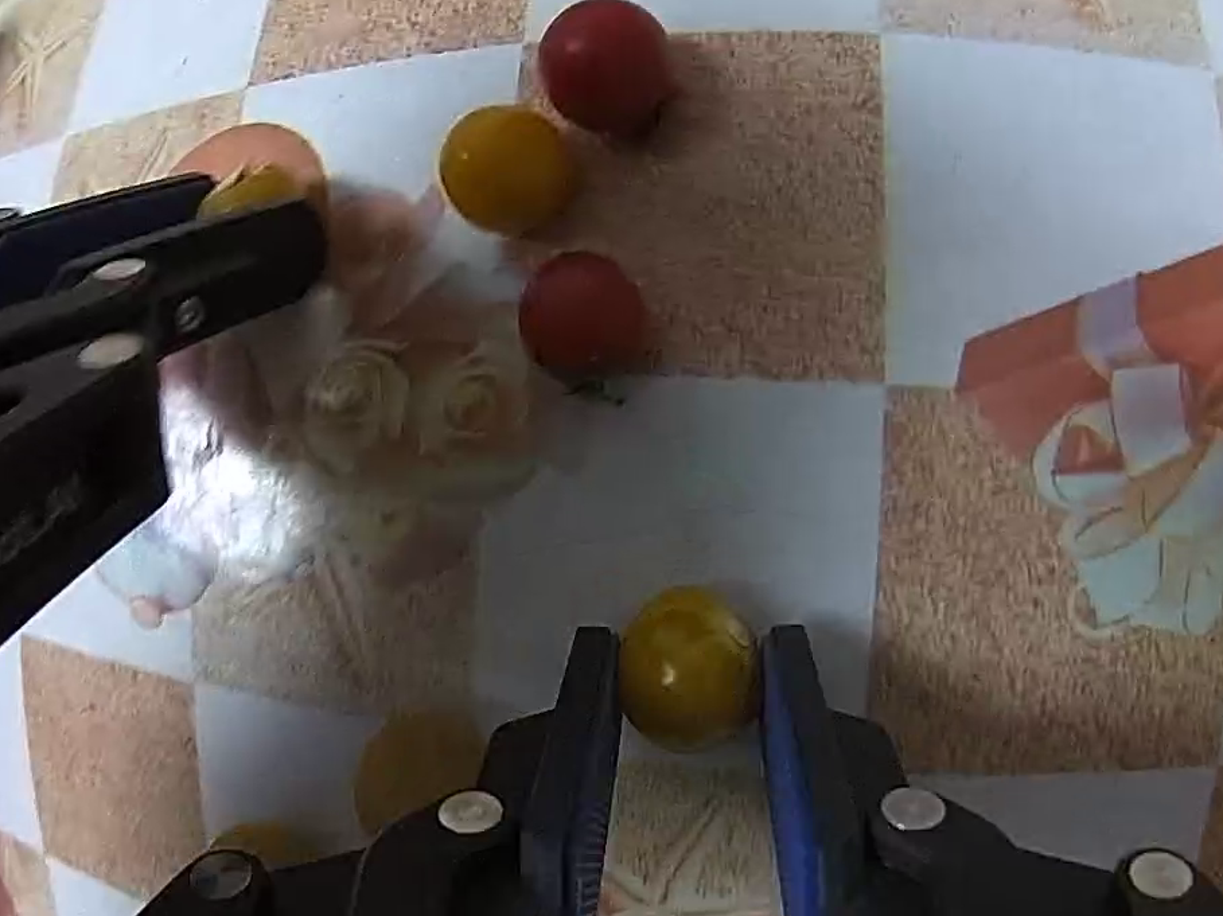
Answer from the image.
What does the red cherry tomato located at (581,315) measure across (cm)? 1.9 cm
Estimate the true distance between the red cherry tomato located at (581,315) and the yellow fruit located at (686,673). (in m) 0.054 m
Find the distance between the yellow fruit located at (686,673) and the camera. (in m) 0.112 m
